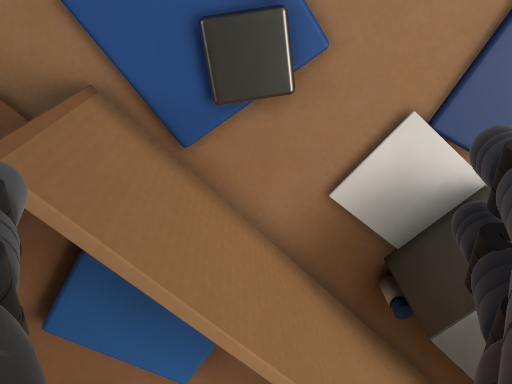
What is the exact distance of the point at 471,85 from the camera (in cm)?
46.0

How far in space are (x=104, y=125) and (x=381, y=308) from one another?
1.495 feet

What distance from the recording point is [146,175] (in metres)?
0.405

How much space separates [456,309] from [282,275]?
0.628 feet

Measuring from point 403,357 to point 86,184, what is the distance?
22.10 inches

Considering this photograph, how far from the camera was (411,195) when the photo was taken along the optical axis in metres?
0.520

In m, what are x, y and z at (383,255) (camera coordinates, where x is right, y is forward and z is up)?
(0.175, 0.566, -0.087)

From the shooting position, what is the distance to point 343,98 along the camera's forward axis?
470 mm

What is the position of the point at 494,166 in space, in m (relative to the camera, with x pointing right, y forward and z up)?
(0.076, 0.132, 0.008)

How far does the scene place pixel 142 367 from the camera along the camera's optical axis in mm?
583

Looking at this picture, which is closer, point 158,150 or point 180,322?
point 158,150

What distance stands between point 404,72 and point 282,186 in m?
0.191

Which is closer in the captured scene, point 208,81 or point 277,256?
point 208,81

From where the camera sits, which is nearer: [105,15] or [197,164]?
[105,15]

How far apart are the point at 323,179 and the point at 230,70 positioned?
0.179 meters

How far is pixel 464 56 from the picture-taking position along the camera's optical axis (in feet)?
1.494

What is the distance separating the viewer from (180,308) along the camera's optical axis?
1.024ft

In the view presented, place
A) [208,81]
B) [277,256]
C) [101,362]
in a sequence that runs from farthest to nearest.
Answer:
[101,362] → [277,256] → [208,81]

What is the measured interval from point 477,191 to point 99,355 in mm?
574

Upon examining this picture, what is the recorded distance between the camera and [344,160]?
0.503 metres

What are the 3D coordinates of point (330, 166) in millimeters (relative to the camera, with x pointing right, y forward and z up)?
(91, 506, 31)

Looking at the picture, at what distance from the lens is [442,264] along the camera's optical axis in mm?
485

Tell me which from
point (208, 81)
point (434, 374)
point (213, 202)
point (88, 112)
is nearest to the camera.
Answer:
point (88, 112)
